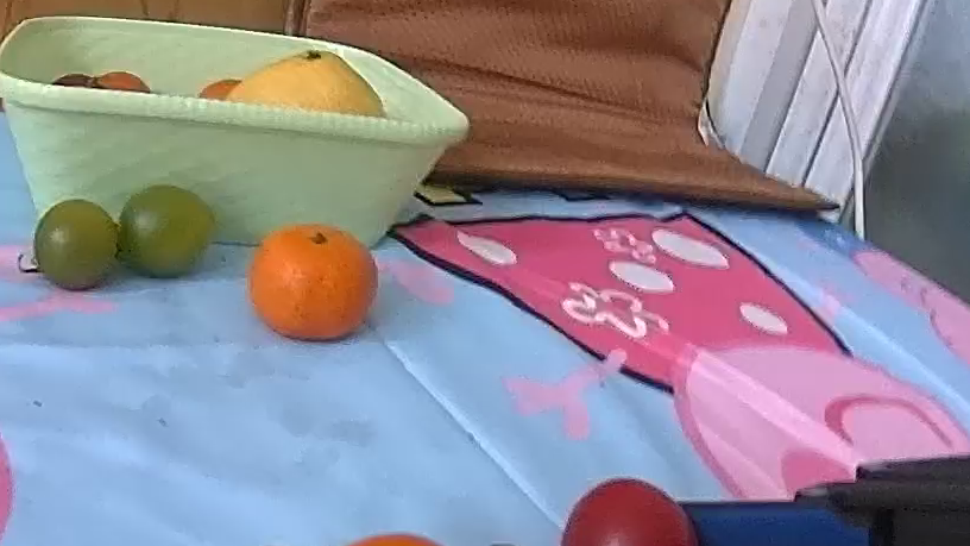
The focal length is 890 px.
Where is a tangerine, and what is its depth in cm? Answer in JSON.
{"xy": [308, 278], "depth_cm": 25.4}
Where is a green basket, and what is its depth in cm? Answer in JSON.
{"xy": [262, 165], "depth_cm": 29.4}
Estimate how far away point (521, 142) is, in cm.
51.3
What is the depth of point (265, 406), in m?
0.233
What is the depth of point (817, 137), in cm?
71.0
